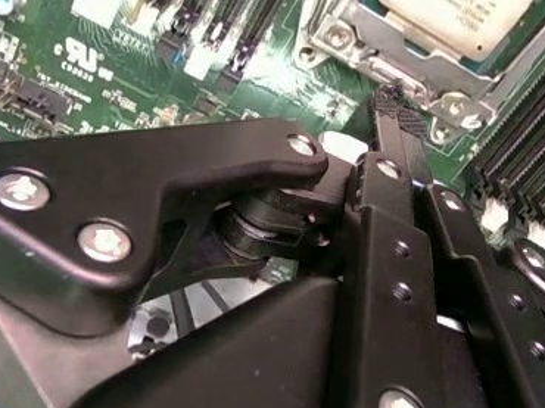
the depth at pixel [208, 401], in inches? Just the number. 2.6
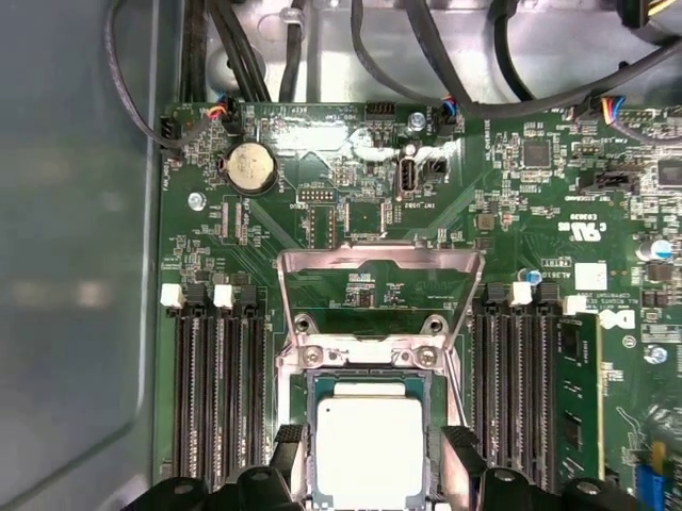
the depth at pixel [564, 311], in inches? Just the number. 6.4
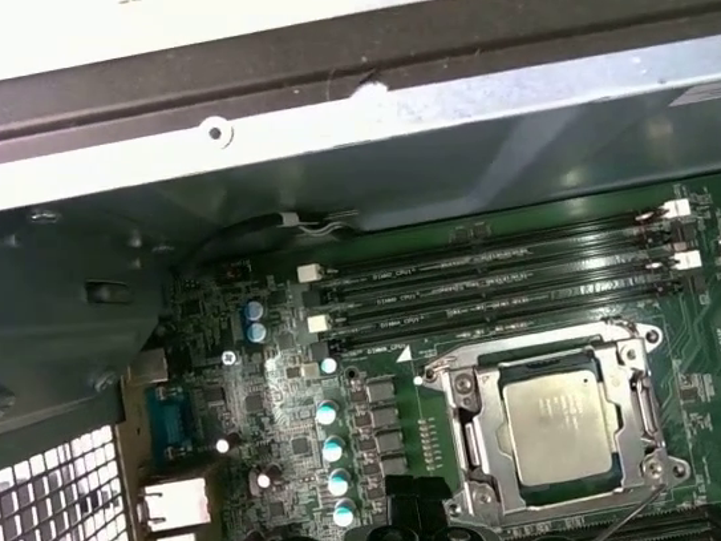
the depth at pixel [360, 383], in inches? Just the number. 8.7
